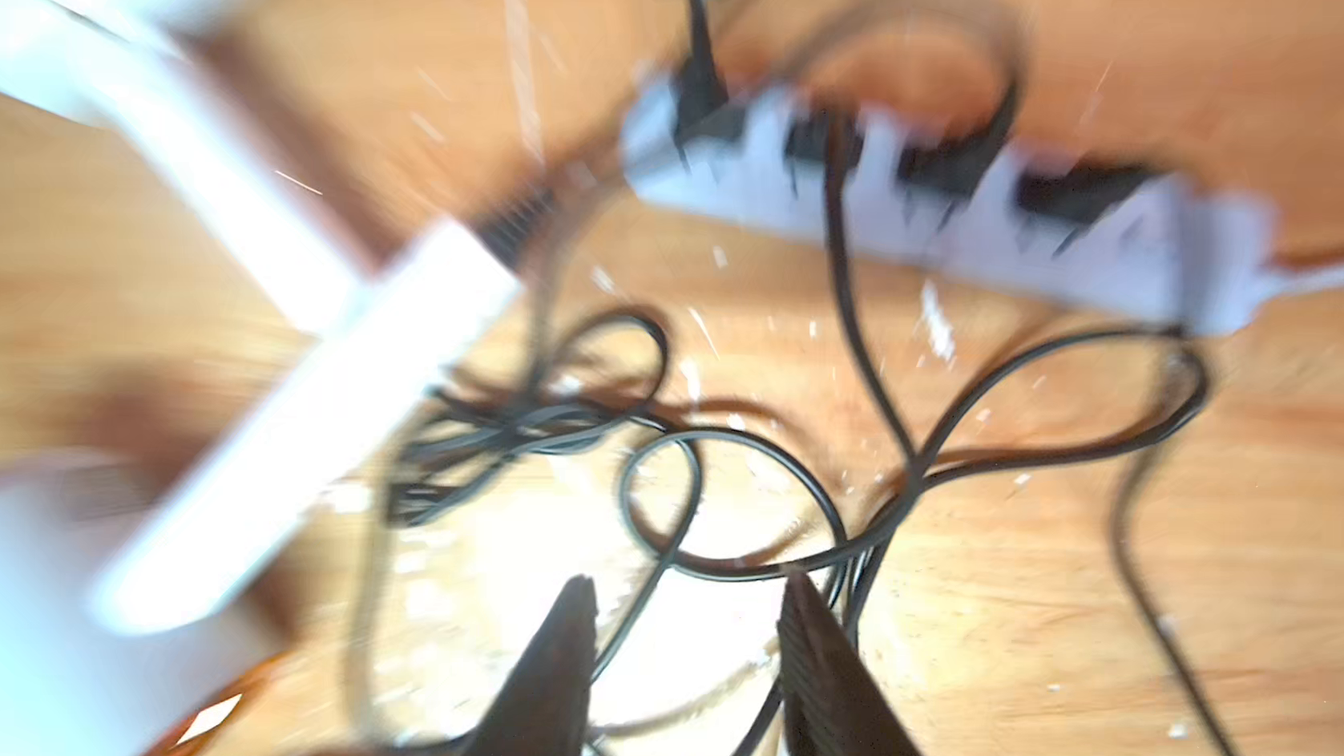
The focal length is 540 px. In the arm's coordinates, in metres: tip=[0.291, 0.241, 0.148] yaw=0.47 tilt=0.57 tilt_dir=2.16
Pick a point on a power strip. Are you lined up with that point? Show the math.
Power strip: at (1110, 237)
Where the gripper would land: (717, 460)
Error right in the image ≈ 0.147 m
Error up in the image ≈ 0.084 m
Image right, in the arm's axes = (cos(yaw), sin(yaw)) = (cos(0.47), sin(0.47)) = (0.892, 0.453)
Image up, in the arm's axes = (-sin(yaw), cos(yaw)) = (-0.453, 0.892)
Move = error right · image right + error up · image up = 0.147 · (0.892, 0.453) + 0.084 · (-0.453, 0.892) = (0.093, 0.142) m
New position = tip + move = (0.291, 0.241) + (0.093, 0.142) = (0.384, 0.383) m
Length of the move = √(0.093² + 0.142²) = 0.170 m
Lined up (within 0.02 m)? 0.170 ≥ 0.02, so no
